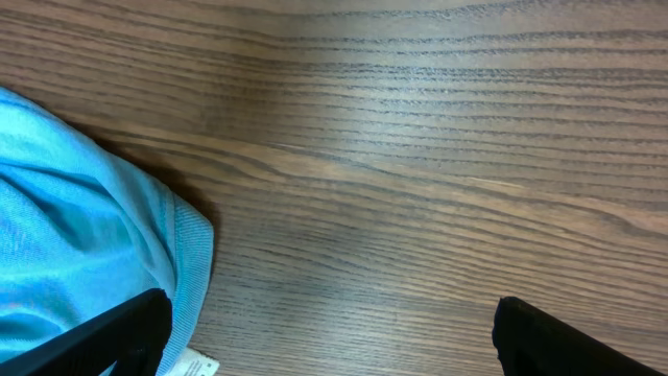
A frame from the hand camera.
(1) Fingertips to the light blue garment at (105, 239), what's the distance in centimetres?
Solution: 13.7
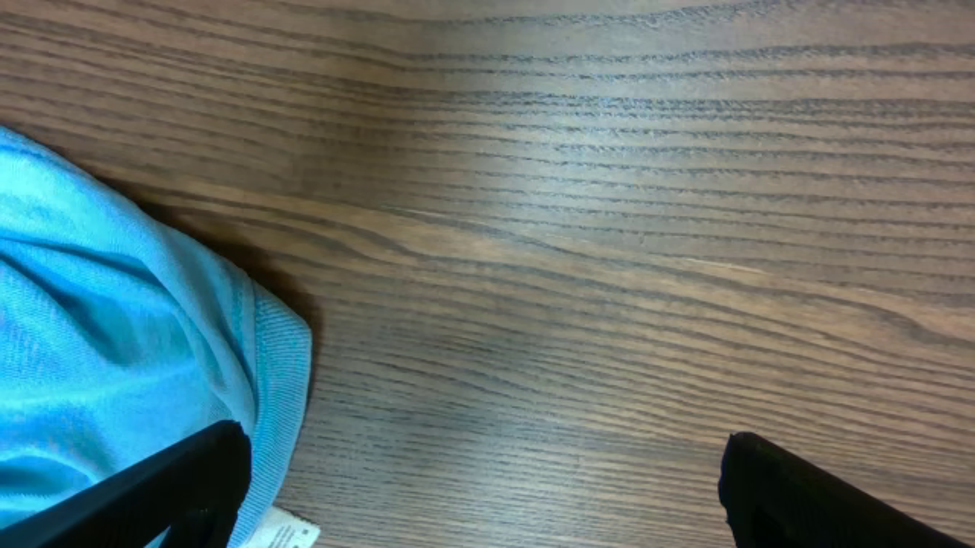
(2) Fingertips to the light blue garment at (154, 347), what's the distance in centimetres?
Solution: 13.7
